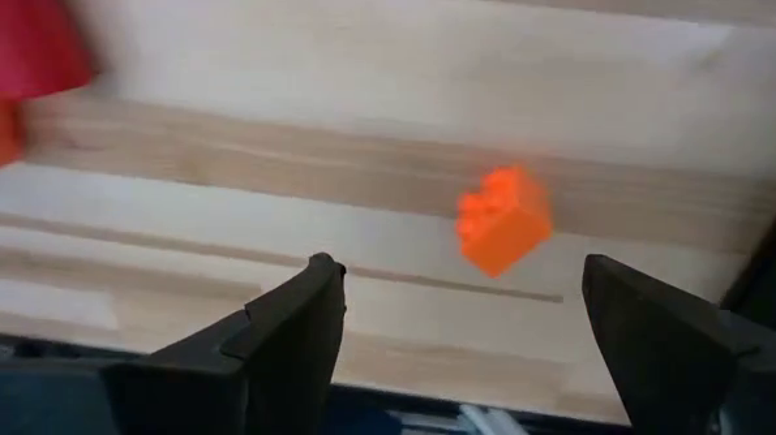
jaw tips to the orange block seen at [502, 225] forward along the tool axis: 4.3 cm
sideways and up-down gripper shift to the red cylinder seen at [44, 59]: left by 14.9 cm / up by 5.1 cm
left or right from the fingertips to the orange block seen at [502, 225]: right
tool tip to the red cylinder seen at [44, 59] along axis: 6.7 cm
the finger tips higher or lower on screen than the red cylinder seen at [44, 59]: lower
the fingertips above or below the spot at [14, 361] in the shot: above
